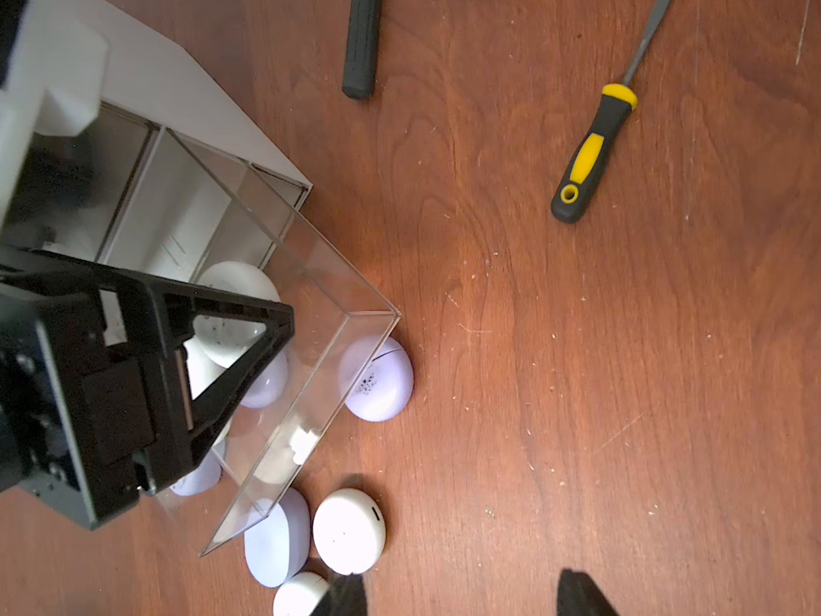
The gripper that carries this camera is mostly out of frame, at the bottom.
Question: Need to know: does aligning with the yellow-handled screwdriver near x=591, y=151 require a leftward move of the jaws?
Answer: nope

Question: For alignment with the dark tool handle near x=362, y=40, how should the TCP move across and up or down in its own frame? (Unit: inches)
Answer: 2.5 inches left, 5.1 inches up

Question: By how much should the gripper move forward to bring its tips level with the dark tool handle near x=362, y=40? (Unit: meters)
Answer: 0.241 meters

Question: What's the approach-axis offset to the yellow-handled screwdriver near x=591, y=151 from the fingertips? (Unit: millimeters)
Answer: 160 millimeters

